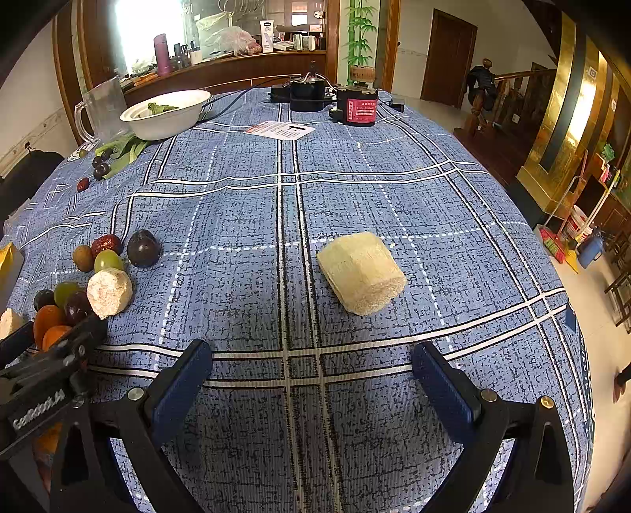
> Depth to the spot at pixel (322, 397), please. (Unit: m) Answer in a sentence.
From where the picture was taken, the spot at pixel (322, 397) is about 0.098 m away.
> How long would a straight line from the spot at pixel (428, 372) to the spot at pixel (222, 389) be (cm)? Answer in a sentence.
The actual distance between the spot at pixel (428, 372) and the spot at pixel (222, 389) is close to 9.2 cm.
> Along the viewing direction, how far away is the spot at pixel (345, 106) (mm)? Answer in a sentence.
Looking through the camera, the spot at pixel (345, 106) is about 268 mm away.
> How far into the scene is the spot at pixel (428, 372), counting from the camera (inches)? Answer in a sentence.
In camera coordinates, the spot at pixel (428, 372) has a depth of 3.4 in.
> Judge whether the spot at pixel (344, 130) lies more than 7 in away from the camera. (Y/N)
Y
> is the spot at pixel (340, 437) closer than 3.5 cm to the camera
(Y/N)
N
